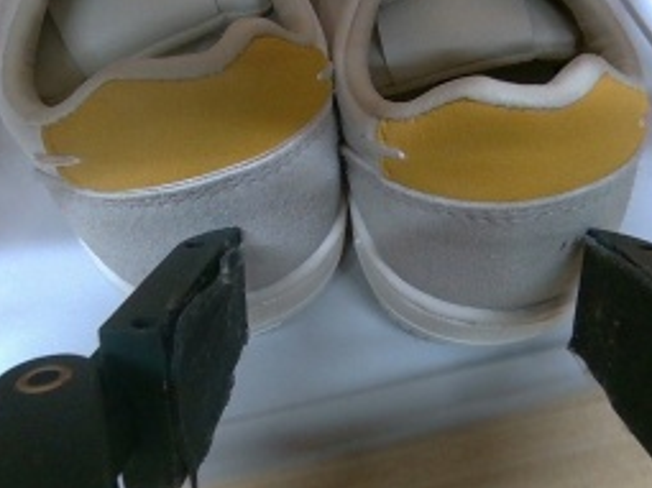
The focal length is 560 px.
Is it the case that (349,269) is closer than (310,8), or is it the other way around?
(310,8)

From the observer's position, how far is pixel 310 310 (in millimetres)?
136

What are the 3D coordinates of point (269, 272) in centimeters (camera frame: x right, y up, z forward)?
(-1.0, -0.5, 10.0)

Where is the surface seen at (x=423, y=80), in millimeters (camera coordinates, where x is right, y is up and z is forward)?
(15, 26, 87)

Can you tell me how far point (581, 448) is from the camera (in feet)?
0.421

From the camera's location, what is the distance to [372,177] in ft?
0.281

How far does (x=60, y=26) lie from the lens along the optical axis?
0.092 meters

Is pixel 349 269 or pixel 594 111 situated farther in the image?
pixel 349 269

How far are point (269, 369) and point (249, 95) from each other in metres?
0.073

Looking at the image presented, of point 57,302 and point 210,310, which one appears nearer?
point 210,310

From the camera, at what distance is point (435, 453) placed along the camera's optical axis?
0.128m

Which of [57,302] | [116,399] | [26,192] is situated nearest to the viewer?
[116,399]

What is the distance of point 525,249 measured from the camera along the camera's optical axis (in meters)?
0.086

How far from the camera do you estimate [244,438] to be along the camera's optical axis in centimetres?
12.3

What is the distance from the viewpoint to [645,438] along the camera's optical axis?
7.8cm

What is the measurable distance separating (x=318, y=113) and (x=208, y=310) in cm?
3.3

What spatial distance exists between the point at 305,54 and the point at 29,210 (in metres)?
0.105

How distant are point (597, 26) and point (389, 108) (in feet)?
0.127

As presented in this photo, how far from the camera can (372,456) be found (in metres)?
0.128

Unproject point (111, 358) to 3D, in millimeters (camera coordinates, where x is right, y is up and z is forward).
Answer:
(-26, -14, 68)

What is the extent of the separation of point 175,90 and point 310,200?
0.094ft

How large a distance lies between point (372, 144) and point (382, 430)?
3.01 inches

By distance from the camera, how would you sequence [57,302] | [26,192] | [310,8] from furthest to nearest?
1. [26,192]
2. [57,302]
3. [310,8]
